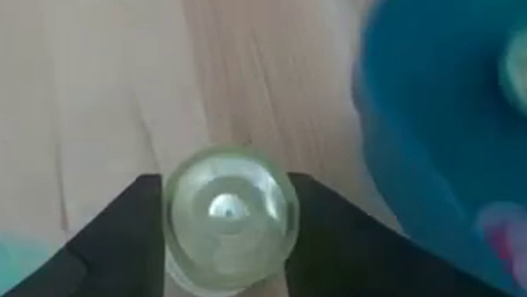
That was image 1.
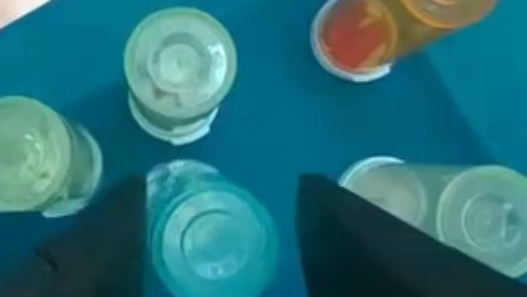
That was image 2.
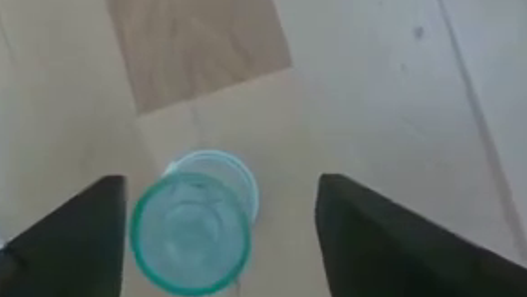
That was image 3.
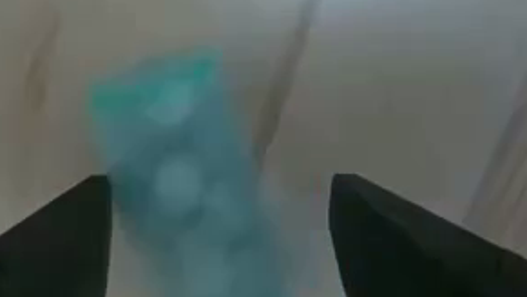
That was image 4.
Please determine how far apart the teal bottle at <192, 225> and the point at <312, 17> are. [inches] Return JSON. {"result_in": 1.8}
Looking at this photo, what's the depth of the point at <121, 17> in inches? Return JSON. {"result_in": 3.9}
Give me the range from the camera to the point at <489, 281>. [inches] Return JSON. {"result_in": 2.8}
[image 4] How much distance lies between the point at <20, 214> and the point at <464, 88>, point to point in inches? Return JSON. {"result_in": 3.5}
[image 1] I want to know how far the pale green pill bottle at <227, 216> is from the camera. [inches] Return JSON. {"result_in": 3.8}
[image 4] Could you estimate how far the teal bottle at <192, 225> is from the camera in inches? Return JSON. {"result_in": 4.6}
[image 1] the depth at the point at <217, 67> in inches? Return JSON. {"result_in": 6.7}
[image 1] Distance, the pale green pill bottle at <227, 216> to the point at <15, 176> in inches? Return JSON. {"result_in": 3.7}
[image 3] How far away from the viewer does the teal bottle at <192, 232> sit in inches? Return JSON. {"result_in": 4.2}
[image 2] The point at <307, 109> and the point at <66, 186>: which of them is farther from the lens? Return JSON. {"result": "point at <307, 109>"}
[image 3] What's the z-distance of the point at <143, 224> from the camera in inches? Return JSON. {"result_in": 4.2}
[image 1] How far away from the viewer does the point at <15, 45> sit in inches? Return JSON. {"result_in": 6.8}
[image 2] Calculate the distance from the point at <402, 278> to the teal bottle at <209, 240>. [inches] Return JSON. {"result_in": 1.8}
